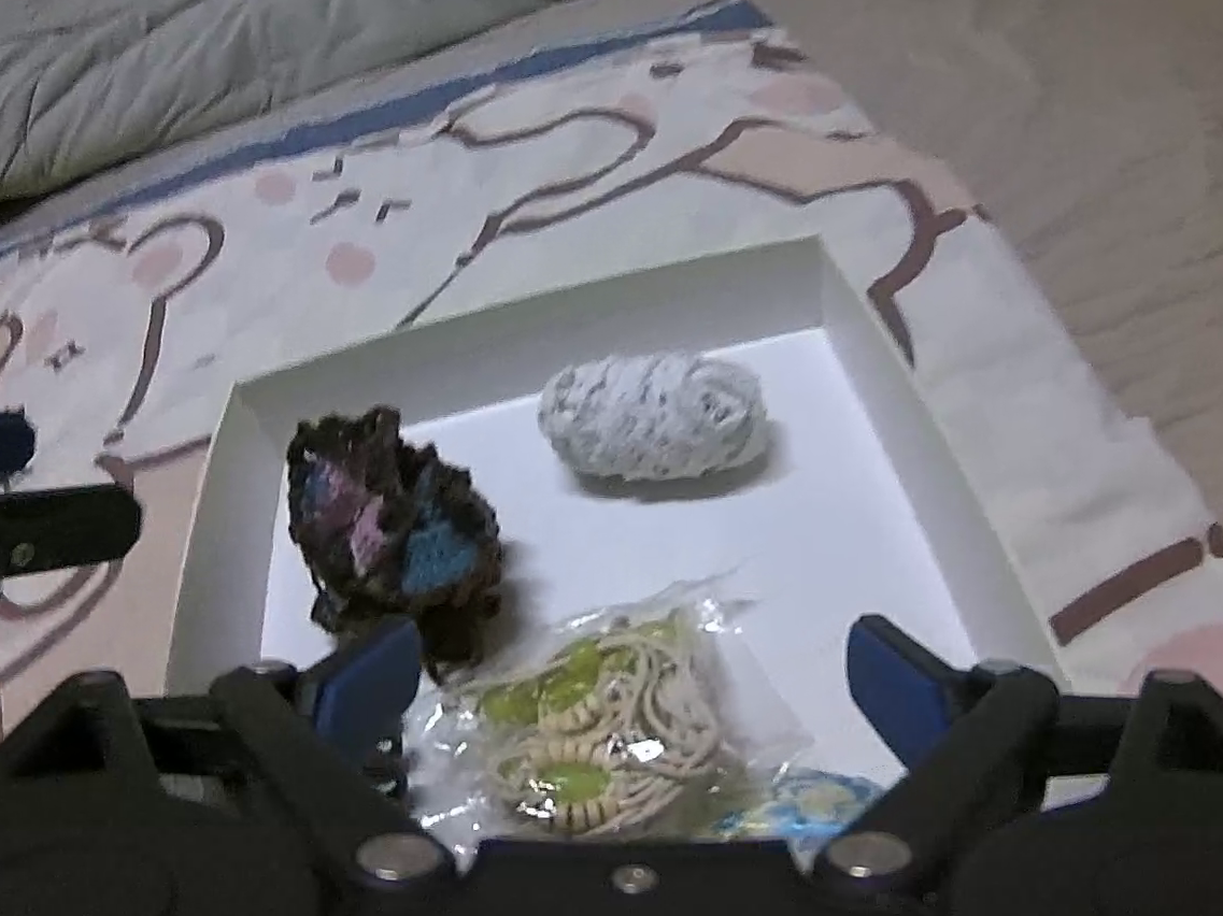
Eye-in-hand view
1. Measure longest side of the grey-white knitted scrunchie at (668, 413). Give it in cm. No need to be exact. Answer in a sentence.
The longest visible dimension of the grey-white knitted scrunchie at (668, 413) is 8cm.
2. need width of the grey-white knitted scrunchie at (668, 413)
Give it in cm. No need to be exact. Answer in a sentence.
The span of the grey-white knitted scrunchie at (668, 413) from edge to edge is 4cm.
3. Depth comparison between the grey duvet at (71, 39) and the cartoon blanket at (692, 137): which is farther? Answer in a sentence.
Of the grey duvet at (71, 39) and the cartoon blanket at (692, 137), the one with the larger depth is the grey duvet.
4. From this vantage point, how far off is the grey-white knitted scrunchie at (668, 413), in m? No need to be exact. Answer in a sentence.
The grey-white knitted scrunchie at (668, 413) is at a depth of 0.28m.
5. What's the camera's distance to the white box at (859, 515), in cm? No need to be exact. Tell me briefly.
The white box at (859, 515) sits 29cm from the camera.
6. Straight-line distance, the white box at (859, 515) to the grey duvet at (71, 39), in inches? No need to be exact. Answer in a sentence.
Measured in 3D, the distance from the white box at (859, 515) to the grey duvet at (71, 39) is 35in.
